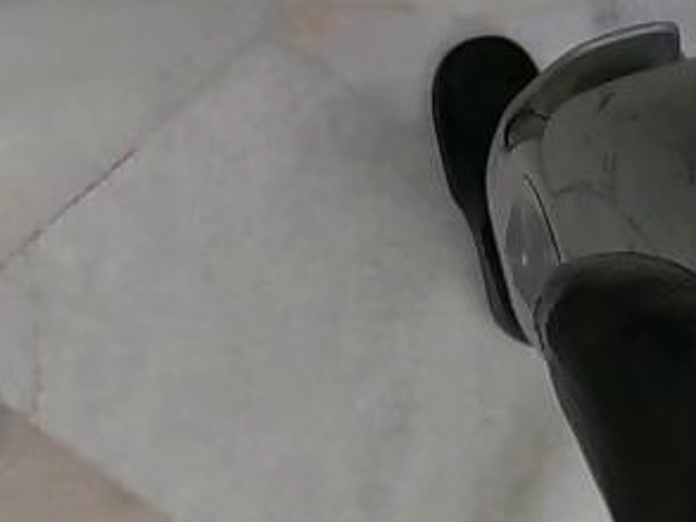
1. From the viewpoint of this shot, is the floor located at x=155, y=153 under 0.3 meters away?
No.
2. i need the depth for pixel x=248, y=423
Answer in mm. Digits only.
647
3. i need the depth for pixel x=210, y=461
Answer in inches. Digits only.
25.6
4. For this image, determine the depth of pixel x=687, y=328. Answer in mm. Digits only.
83
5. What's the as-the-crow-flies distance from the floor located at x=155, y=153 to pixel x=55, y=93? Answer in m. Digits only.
0.077
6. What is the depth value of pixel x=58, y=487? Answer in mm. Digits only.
657
